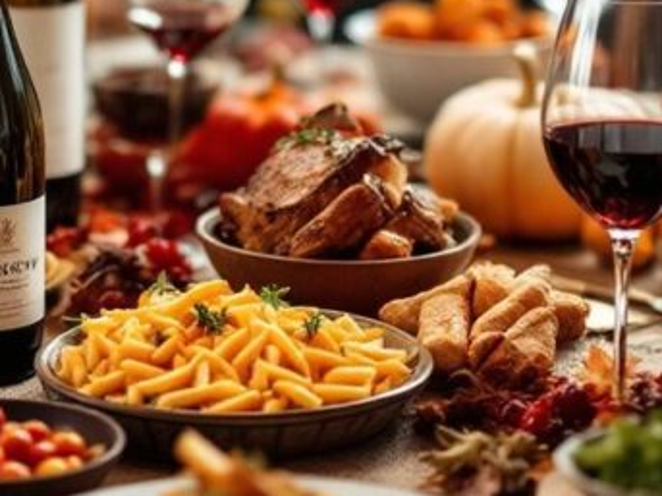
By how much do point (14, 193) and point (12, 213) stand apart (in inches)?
1.3

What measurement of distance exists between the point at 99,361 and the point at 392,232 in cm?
31

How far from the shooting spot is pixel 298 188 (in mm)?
1637

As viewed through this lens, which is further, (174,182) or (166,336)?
(174,182)

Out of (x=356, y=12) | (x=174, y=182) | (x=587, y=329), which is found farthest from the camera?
(x=356, y=12)

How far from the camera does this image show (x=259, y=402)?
53.2 inches

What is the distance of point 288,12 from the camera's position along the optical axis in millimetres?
2695

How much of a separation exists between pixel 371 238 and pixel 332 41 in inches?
61.2

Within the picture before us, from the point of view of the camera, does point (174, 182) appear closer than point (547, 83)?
No

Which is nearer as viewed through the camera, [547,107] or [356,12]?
[547,107]

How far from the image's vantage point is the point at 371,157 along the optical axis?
1.64 metres

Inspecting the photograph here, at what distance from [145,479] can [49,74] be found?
0.53 metres

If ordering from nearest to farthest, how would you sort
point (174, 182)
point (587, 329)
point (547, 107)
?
1. point (547, 107)
2. point (587, 329)
3. point (174, 182)

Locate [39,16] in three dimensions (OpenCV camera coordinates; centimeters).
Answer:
(-23, -18, 177)

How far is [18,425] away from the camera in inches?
51.3

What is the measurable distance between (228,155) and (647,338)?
473 millimetres

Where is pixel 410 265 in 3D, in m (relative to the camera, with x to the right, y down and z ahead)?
(0.06, 0.01, 1.61)

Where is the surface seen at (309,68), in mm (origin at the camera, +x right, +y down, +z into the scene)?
(-24, -202, 2535)

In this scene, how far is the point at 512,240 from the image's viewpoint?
1.92m

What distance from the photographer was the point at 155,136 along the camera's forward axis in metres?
2.03

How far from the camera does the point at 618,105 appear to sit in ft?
4.59

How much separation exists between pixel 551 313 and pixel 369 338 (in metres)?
0.16

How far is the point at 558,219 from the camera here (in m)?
1.89
